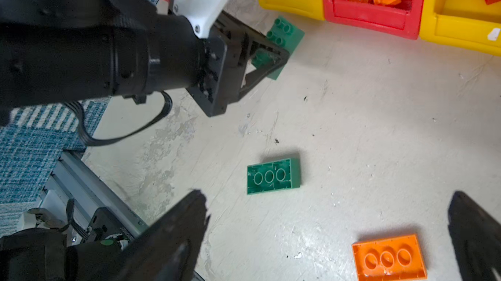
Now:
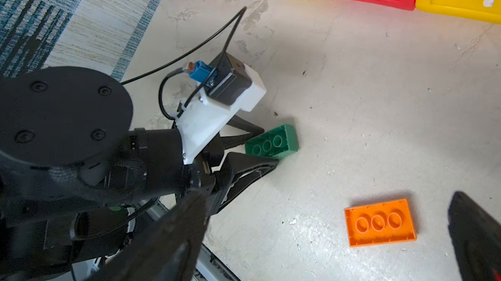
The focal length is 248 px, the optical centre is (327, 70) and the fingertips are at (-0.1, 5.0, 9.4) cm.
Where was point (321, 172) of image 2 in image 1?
[326, 204]
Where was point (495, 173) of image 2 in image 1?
out of view
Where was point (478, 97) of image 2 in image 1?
[483, 128]
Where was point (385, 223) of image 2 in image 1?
[394, 260]
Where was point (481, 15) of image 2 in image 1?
[485, 48]
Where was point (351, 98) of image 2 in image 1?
[355, 126]
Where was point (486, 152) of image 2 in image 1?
[493, 185]
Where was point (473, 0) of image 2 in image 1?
[477, 34]
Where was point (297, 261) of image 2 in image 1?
out of view
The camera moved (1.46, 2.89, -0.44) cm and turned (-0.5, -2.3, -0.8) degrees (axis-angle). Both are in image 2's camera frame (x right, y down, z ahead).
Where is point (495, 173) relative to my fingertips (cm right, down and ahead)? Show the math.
Same point in image 1: out of view, so can't triangulate
Estimated depth ≈ 21.8 cm
Right of the camera ≈ 14.8 cm
Down from the camera ≈ 8.5 cm
Offset = (right, down, depth) − fingertips = (14.8, 8.5, 21.8) − (-0.1, 5.0, 9.4) = (14.9, 3.5, 12.4) cm
Between the fingers? no
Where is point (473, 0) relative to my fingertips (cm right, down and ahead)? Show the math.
Same point in image 1: (477, 34)
Lens distortion: small, but non-square pixels can throw off triangulation
Estimated depth ≈ 23.1 cm
Right of the camera ≈ 13.7 cm
Down from the camera ≈ -6.1 cm
Offset = (right, down, depth) − fingertips = (13.7, -6.1, 23.1) − (-0.1, 5.0, 9.4) = (13.8, -11.1, 13.7) cm
Between the fingers? no
